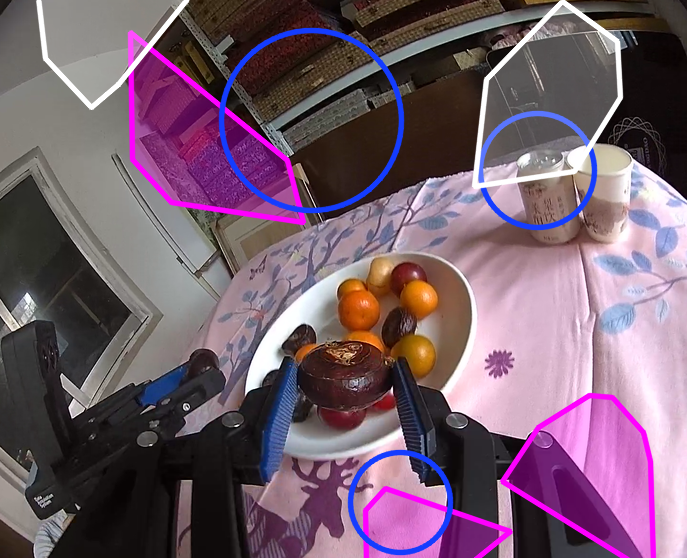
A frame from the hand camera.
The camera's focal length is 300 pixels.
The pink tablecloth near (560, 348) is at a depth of 179 millimetres.
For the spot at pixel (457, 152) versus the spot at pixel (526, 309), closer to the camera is the spot at pixel (526, 309).
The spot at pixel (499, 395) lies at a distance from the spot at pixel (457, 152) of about 986 millimetres.
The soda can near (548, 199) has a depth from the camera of 229 millimetres.
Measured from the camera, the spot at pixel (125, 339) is 1122 millimetres away.
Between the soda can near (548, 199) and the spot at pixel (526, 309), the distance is 111 millimetres.
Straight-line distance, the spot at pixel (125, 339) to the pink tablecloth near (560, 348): 1564 millimetres.
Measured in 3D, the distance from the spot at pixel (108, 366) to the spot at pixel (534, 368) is 1521 millimetres.
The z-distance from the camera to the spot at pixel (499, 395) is 187 millimetres.
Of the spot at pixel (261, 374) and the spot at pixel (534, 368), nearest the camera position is the spot at pixel (534, 368).
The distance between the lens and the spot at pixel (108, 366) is 1003 millimetres.
